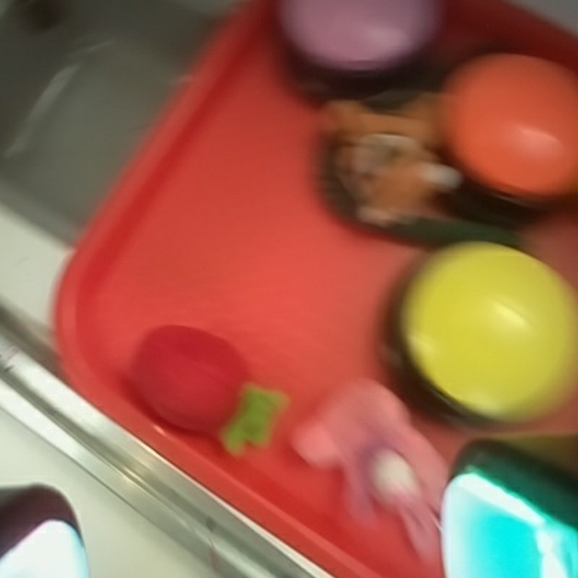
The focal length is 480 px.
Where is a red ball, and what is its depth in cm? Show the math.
Pixel: (188, 376)
Opposite edges: (134, 355), (238, 399)
Apparent size = sqrt((238 - 134)^2 + (399 - 355)^2) = 113 px
Actual size: about 5.0 cm
Distance = focal length * actual size / apparent size = 480 * 5.0 / 113 = 21.2 cm
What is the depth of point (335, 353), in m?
0.230
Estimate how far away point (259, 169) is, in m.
0.247
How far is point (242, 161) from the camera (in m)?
0.249
